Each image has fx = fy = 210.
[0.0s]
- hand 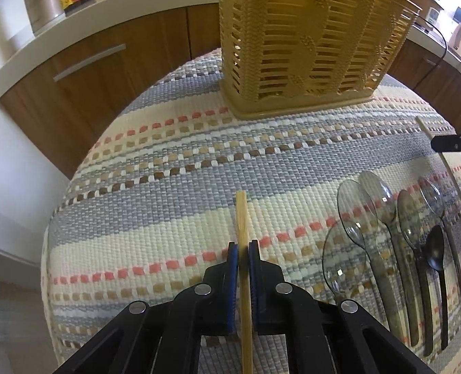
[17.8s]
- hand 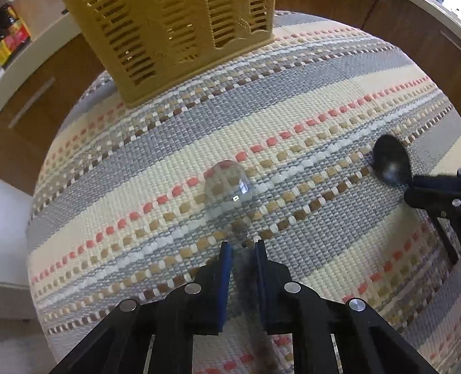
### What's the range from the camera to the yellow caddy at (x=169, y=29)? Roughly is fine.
13 cm

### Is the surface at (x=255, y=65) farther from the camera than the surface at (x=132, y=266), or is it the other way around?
the surface at (x=255, y=65)

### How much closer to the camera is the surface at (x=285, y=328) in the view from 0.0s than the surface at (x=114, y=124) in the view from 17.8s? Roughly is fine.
12 cm

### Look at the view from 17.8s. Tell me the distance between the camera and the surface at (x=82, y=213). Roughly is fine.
15 cm

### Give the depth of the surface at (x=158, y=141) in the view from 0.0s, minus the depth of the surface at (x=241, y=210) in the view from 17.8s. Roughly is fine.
3 cm

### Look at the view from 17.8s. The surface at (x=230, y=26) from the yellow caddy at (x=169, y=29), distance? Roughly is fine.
6 cm

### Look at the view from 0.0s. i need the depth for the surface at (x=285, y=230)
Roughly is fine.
14 cm

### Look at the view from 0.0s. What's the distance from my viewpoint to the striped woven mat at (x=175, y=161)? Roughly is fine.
16 cm

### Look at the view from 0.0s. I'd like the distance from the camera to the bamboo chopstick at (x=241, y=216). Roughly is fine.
14 cm

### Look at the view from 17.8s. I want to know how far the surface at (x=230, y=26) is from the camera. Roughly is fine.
16 cm

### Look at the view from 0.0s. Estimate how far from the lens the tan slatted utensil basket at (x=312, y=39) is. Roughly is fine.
11 cm

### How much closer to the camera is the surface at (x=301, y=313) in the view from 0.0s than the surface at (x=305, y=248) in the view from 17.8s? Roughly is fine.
7 cm

